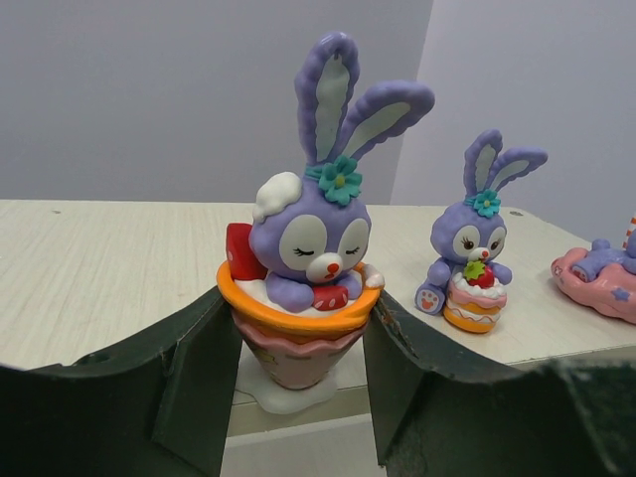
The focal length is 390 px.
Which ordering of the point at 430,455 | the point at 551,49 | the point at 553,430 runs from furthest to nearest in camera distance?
the point at 551,49
the point at 430,455
the point at 553,430

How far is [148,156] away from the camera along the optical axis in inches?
19.74

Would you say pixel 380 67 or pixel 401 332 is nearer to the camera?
pixel 401 332

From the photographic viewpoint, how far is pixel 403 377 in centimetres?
7.5

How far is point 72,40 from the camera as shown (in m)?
0.414

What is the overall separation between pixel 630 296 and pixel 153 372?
233 millimetres

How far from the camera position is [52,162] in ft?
1.490

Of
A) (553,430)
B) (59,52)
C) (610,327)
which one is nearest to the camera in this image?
(553,430)

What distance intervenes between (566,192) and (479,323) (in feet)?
1.354

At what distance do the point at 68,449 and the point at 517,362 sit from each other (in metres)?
0.170

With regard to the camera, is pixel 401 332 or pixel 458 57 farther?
pixel 458 57

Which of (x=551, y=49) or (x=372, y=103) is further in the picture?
(x=551, y=49)

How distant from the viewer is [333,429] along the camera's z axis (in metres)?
0.464

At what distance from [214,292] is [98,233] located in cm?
14.1

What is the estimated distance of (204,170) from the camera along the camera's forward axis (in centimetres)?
54.2

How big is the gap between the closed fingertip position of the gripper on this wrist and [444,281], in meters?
0.072

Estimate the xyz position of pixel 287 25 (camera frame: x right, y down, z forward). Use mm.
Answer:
(-36, -281, 502)

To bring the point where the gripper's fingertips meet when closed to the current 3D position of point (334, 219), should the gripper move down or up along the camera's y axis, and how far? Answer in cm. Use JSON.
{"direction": "up", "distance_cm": 2.4}

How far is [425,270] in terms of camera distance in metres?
0.236

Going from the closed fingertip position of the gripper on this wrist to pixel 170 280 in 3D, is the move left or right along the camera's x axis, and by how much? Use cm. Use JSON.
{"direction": "left", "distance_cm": 6.6}

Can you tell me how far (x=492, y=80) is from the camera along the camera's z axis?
537 millimetres

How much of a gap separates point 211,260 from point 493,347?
148 millimetres

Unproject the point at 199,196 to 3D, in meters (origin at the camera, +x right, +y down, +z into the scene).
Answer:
(-0.166, -0.066, 0.555)

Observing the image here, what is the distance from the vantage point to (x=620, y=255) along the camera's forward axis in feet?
0.699

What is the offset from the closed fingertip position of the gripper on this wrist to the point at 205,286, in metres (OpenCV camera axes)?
(-0.049, 0.004, 0.042)

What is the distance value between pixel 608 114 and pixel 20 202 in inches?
22.78

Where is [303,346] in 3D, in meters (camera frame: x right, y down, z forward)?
(-0.003, 0.029, 0.110)
